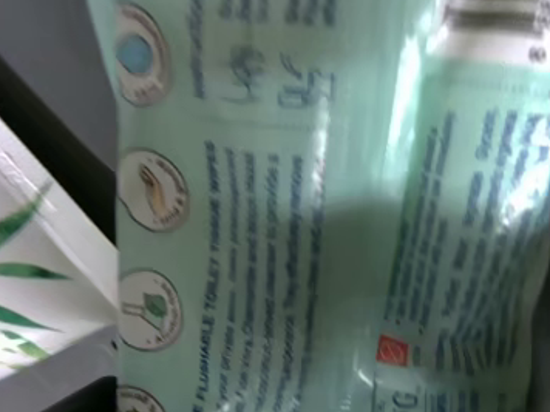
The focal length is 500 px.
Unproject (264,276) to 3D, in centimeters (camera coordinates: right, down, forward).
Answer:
(-0.1, 1.0, 7.1)

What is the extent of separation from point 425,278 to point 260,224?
2.4 cm

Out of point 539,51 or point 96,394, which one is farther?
point 96,394

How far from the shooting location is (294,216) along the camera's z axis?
68mm

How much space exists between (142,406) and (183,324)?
0.58 inches

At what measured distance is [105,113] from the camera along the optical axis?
94mm

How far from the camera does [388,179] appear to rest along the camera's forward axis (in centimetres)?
6.6

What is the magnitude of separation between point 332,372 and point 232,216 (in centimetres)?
2.8

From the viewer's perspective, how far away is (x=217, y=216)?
0.070m

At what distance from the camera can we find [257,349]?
0.073 meters

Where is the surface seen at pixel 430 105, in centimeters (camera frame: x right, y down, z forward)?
(2.0, -1.3, 6.3)

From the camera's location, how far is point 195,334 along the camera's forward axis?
73mm

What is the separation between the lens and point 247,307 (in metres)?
0.072

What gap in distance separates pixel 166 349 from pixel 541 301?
0.070 metres

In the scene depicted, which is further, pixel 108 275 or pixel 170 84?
pixel 108 275

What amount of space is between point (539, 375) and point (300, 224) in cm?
6.8

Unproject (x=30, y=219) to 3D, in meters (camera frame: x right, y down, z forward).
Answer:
(-0.041, 0.003, 0.092)

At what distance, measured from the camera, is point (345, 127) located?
0.064 m

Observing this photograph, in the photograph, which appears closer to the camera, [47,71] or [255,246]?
[255,246]

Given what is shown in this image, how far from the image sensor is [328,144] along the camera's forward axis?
65 mm

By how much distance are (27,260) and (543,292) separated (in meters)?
0.094
